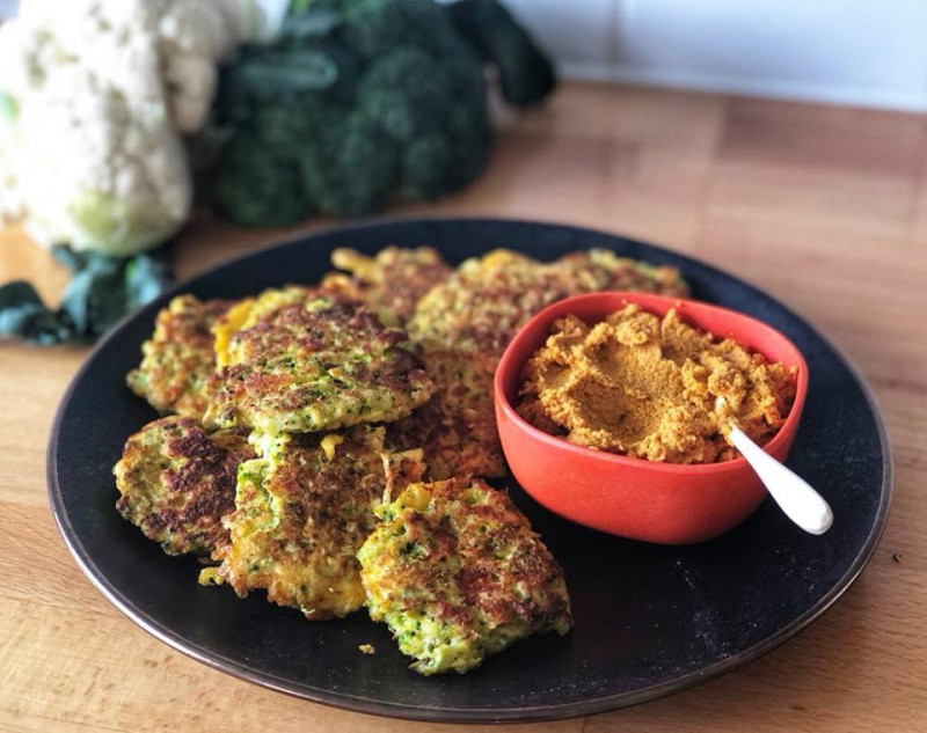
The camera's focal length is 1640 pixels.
For this image, determine the depth of the white spoon. Give it in centimeters. No need to be exact.
Answer:
53
How far are the red ceramic bowl @ (639, 478) and the black plate @ (605, 573) from each other (centimeters)? No need to be exact.
Answer:
4
How much greater is the camera distance to point (240, 184) than to point (316, 581) (centimeters)? No need to be exact.
Answer:
25
quick check: point (33, 471) or the red ceramic bowl @ (639, 478) closer to cam?
Answer:
red ceramic bowl @ (639, 478)
how far away is the black plate @ (605, 573) from the camera in this shot
Give it in centimeters. No need to be exact.
Answer:
57
How far into the scene is point (406, 298), counting from the camera (centimeters)? No need to be exact.
Answer:
67
how far point (406, 298) from the white spoon @ (786, 486)
Give it in centimeters. No need to be exact.
Answer:
20
